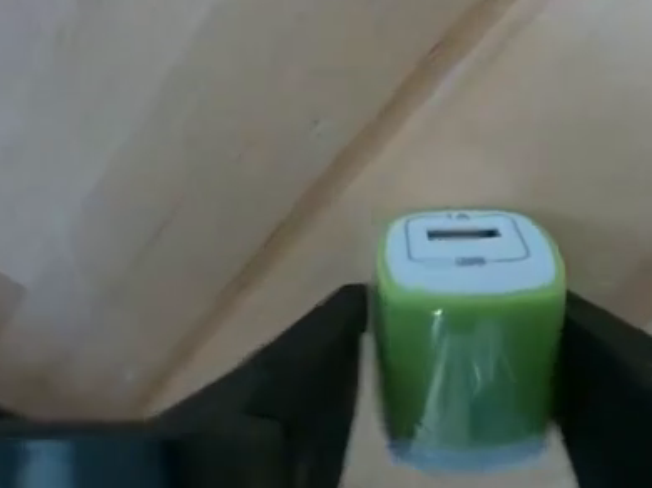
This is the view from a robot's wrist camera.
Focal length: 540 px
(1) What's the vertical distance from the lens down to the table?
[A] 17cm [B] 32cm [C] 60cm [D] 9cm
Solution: [D] 9cm
